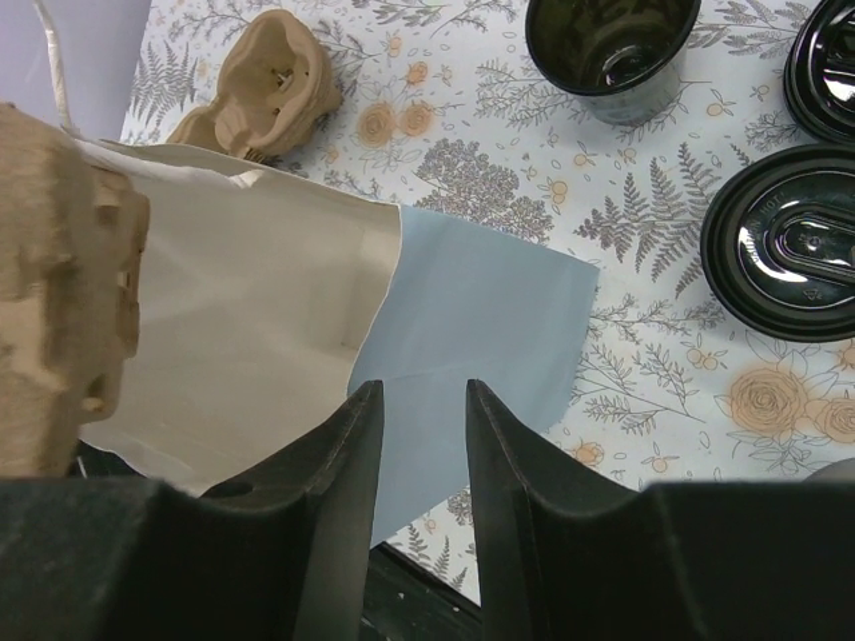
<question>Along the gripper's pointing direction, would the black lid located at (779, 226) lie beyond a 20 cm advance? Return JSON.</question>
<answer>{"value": false}</answer>
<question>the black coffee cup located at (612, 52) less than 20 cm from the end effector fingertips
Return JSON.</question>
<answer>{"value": false}</answer>
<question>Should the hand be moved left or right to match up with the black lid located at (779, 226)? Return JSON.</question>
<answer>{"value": "right"}</answer>
